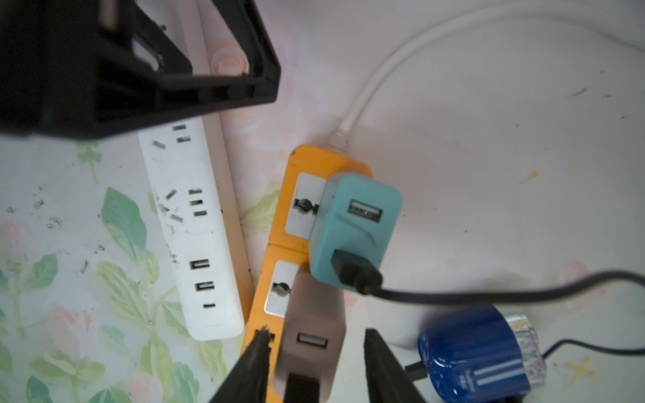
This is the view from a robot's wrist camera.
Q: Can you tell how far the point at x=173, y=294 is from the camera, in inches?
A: Roughly 7.1 inches.
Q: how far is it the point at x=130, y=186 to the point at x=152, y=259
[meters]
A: approx 0.053 meters
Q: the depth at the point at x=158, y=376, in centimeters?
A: About 19.5 centimeters from the camera.
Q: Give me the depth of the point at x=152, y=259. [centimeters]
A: The camera is 17.5 centimeters from the point at x=152, y=259.
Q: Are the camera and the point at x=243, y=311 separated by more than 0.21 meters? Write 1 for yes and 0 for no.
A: 0
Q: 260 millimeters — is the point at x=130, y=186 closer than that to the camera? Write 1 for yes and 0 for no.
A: 1
